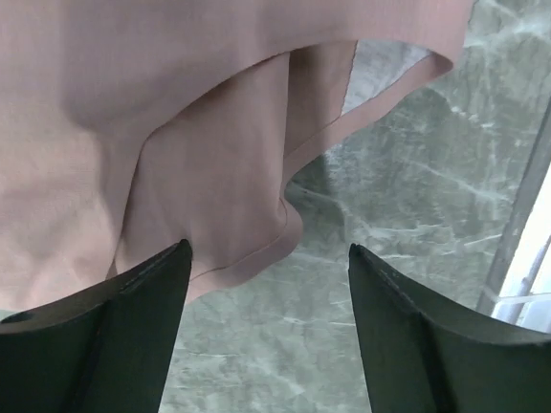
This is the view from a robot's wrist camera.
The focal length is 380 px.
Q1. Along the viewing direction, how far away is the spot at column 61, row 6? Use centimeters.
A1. About 10.3 cm from the camera.

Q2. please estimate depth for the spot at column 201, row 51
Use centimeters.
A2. Roughly 10.9 cm.

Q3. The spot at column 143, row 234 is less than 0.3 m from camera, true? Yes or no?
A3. Yes.

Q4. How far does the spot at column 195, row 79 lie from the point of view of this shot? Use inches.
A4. Looks like 4.5 in.

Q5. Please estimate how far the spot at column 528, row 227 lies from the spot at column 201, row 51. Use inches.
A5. 6.4 in or so.

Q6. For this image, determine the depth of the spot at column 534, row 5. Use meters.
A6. About 0.125 m.

